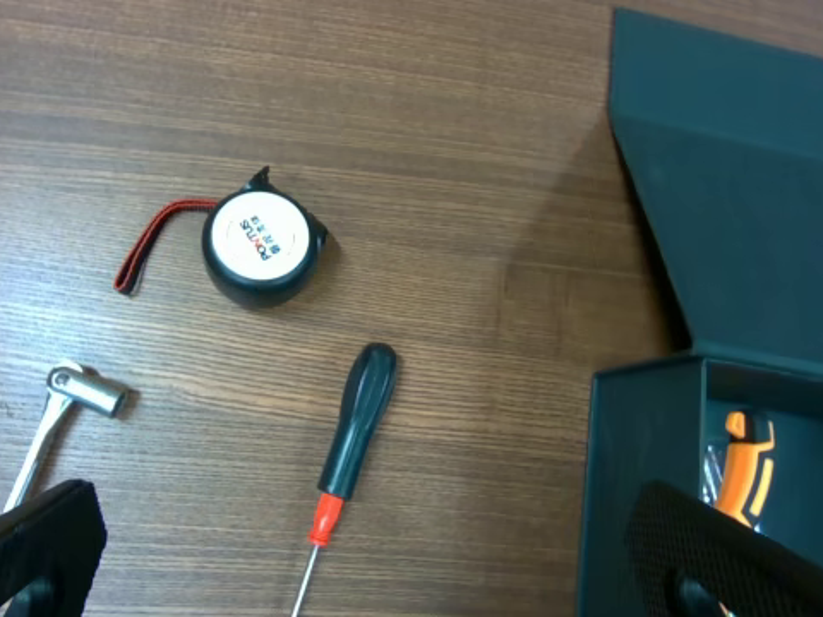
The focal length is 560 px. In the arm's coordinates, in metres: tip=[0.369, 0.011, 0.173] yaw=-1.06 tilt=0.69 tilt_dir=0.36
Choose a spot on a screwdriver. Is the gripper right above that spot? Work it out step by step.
Screwdriver: at (371, 383)
Going straight down, the gripper lands at: (321, 462)
Gap right in the picture: about 0.022 m
Gap up in the picture: about 0.038 m
Picture right, in the arm's axes = (cos(yaw), sin(yaw)) = (cos(-1.06), sin(-1.06)) = (0.489, -0.872)
Picture up, in the arm's axes = (-sin(yaw), cos(yaw)) = (0.872, 0.489)
Move = gap right * picture right + gap up * picture up = 0.022 * (0.489, -0.872) + 0.038 * (0.872, 0.489) = (0.044, -0.001) m
Target = tip + move = (0.369, 0.011) + (0.044, -0.001) = (0.413, 0.010) m
Length of the move = sqrt(0.044^2 + (-0.001)^2) = 0.044 m
Lined up (within 0.02 m)? 0.044 >= 0.02, so no
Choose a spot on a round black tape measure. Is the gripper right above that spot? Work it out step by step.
Round black tape measure: at (263, 237)
Going straight down, the gripper lands at: (321, 462)
Gap right in the picture: about -0.031 m
Gap up in the picture: about 0.101 m
Picture right, in the arm's axes = (cos(yaw), sin(yaw)) = (cos(-1.06), sin(-1.06)) = (0.489, -0.872)
Picture up, in the arm's axes = (-sin(yaw), cos(yaw)) = (0.872, 0.489)
Move = gap right * picture right + gap up * picture up = -0.031 * (0.489, -0.872) + 0.101 * (0.872, 0.489) = (0.073, 0.076) m
Target = tip + move = (0.369, 0.011) + (0.073, 0.076) = (0.442, 0.087) m
Length of the move = sqrt(0.073^2 + 0.076^2) = 0.105 m
Lined up (within 0.02 m)? 0.105 >= 0.02, so no
